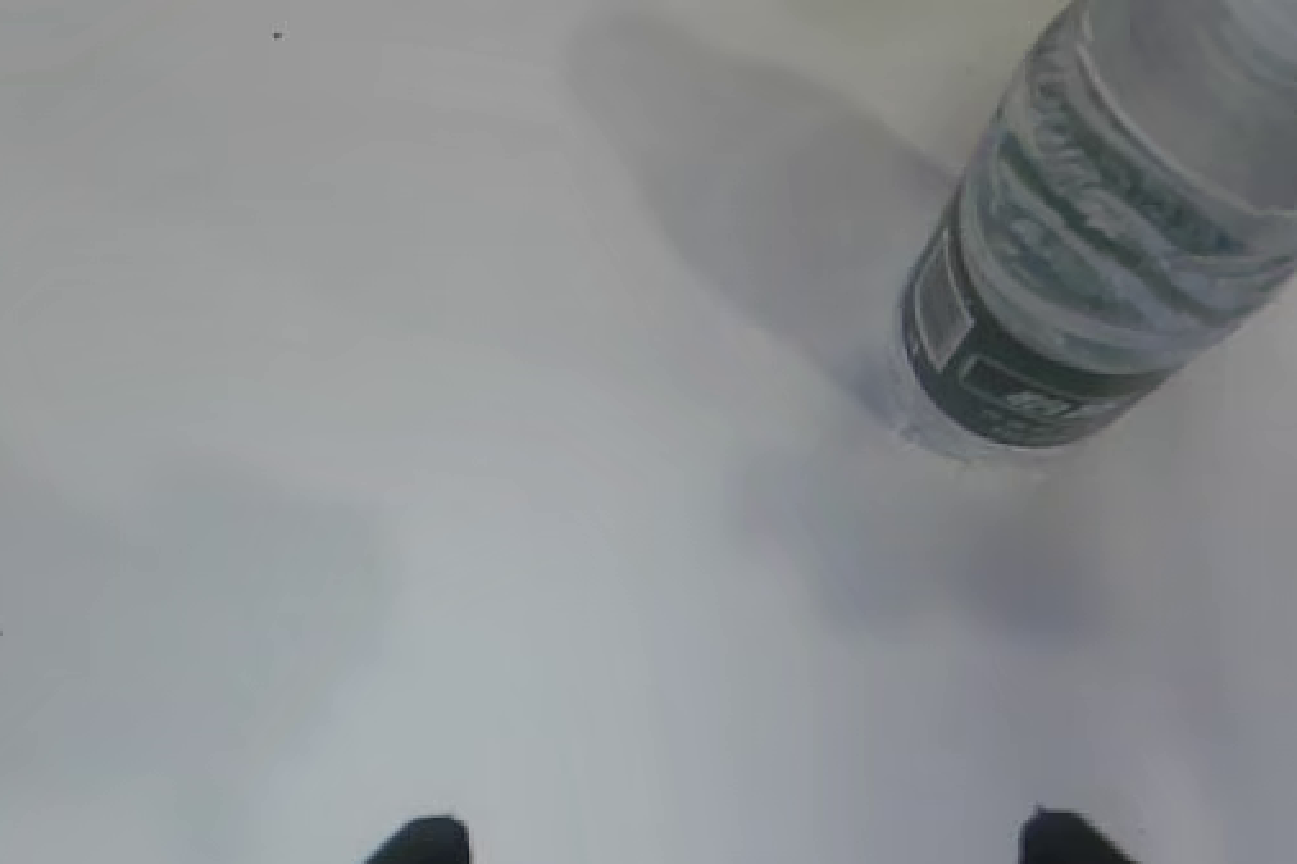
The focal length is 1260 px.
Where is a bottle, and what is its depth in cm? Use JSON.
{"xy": [1172, 152], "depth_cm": 18.0}
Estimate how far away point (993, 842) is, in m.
0.287
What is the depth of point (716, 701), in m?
0.288
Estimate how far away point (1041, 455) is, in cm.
28.4
